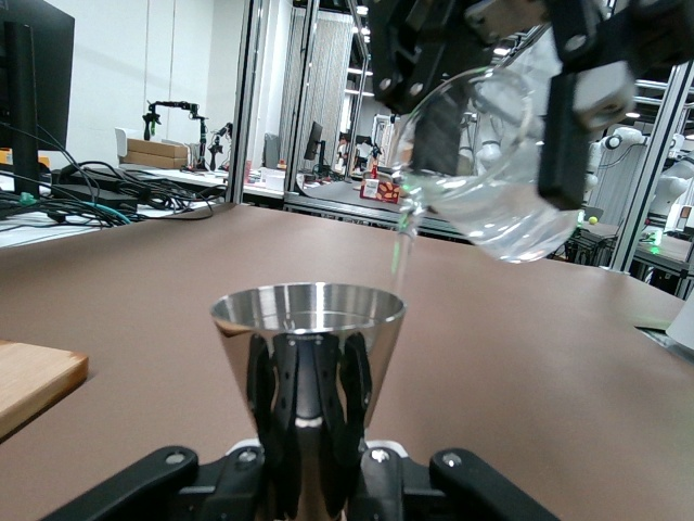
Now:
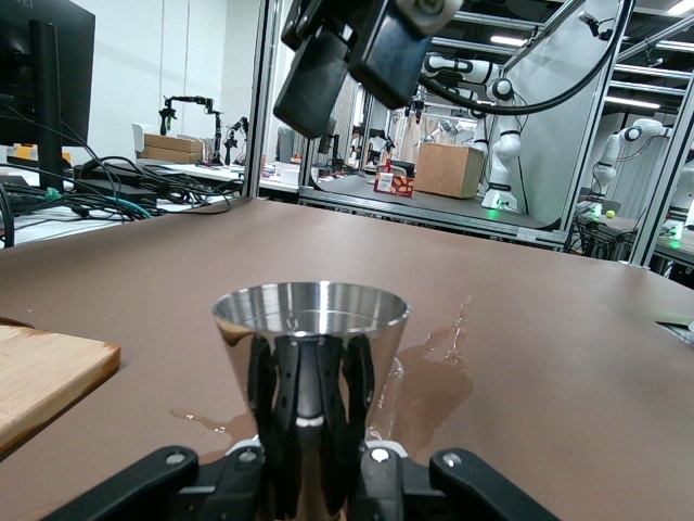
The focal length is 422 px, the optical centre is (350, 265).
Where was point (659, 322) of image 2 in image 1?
[639, 327]
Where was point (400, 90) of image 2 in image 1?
moved
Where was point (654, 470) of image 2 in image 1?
[633, 476]
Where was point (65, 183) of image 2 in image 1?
[41, 189]
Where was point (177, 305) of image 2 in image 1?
[152, 313]
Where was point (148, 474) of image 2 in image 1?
on the gripper
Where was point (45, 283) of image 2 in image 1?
[13, 291]
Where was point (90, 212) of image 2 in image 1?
[67, 217]
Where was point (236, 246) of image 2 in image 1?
[218, 253]
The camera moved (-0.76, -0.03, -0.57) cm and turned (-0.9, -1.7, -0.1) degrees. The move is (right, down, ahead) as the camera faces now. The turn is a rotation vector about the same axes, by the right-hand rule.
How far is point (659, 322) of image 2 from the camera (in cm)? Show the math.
Match in image 1: (639, 327)
Lens distortion: small
With the camera's turn undone = (639, 327) rotated by (0.9, 1.7, 0.1) degrees = (657, 322)
Disparity in x = 657 - 659 = -2 px, too small to triangulate
Depth: about 67.4 cm
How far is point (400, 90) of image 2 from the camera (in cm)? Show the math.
Match in image 1: it moved, so can't triangulate
Depth: about 23.8 cm
